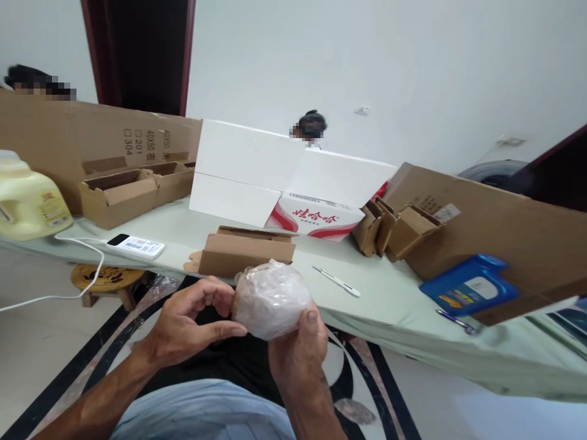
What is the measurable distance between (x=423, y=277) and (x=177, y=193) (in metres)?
1.052

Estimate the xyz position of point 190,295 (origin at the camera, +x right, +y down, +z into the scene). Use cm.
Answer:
(-11.3, 11.4, 19.4)

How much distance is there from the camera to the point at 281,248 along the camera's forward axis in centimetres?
45.3

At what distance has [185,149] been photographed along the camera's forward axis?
0.844 meters

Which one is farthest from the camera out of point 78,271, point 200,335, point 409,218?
point 409,218

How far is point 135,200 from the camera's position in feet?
1.681

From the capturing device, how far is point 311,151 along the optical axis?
27.82 inches

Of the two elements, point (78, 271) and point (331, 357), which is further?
point (331, 357)

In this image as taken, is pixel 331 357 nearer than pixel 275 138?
No

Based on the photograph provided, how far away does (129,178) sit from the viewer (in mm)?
561

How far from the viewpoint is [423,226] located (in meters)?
0.832

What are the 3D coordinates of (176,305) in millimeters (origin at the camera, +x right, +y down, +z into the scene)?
(-125, 125, 184)

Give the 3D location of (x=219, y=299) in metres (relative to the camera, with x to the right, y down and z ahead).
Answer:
(-0.096, 0.142, 0.241)

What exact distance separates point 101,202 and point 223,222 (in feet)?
1.459

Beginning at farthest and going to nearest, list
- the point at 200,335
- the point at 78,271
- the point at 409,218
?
1. the point at 409,218
2. the point at 78,271
3. the point at 200,335

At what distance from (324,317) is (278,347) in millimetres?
485

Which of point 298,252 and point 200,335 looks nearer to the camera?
point 200,335

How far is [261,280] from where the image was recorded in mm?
233

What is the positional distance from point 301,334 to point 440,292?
713mm

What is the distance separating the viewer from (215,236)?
1.292ft

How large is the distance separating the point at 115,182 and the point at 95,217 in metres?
0.172

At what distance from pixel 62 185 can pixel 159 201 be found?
296 millimetres

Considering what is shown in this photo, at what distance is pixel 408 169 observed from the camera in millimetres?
1231
